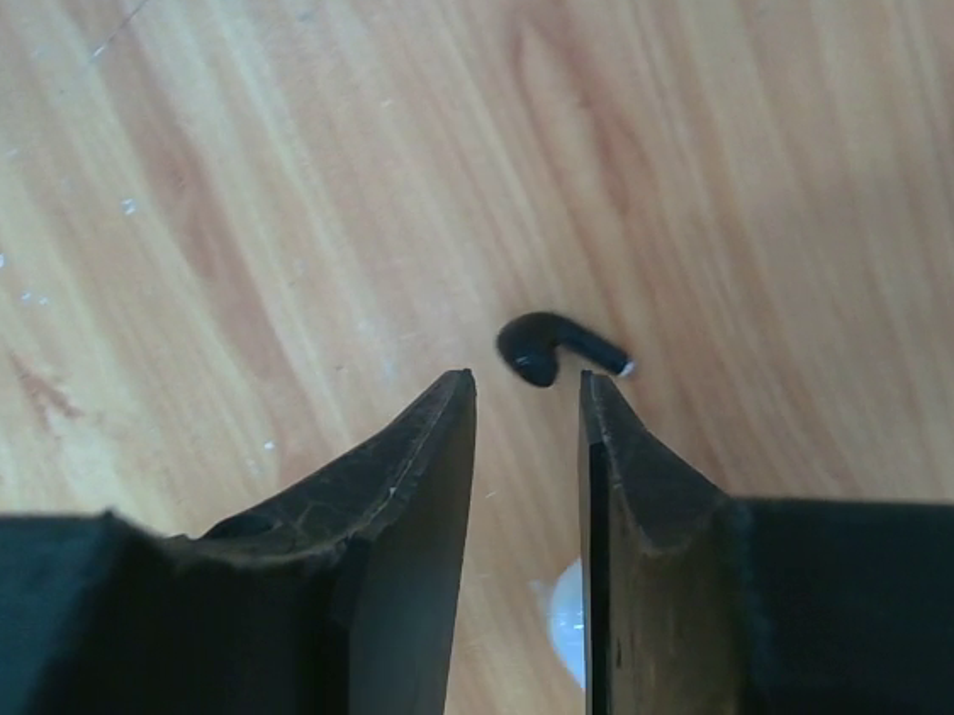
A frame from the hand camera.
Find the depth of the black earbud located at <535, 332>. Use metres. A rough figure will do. 0.17
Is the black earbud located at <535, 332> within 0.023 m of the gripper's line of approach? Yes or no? Yes
